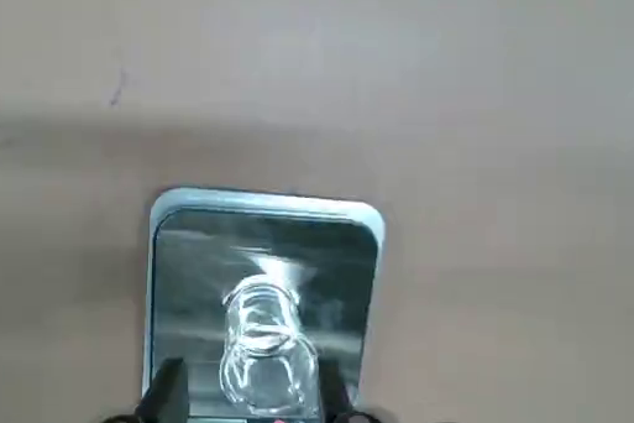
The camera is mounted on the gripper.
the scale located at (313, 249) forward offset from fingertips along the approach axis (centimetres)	13.7
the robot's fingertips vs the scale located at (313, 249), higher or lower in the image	lower
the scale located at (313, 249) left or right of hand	right
